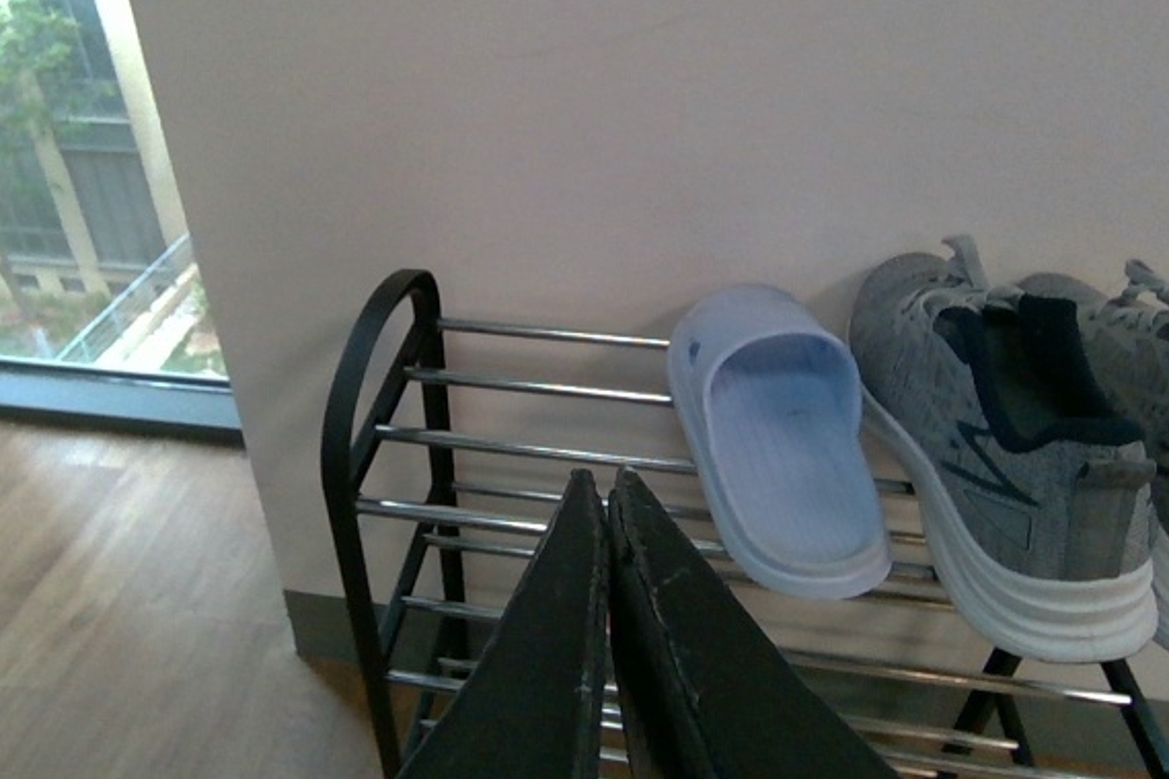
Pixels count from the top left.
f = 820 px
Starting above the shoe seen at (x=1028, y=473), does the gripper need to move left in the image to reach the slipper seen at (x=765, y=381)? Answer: Yes
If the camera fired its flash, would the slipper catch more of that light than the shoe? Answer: No
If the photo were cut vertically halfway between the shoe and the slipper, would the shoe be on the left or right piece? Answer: Right
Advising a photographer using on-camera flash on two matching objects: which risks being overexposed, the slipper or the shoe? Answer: The shoe
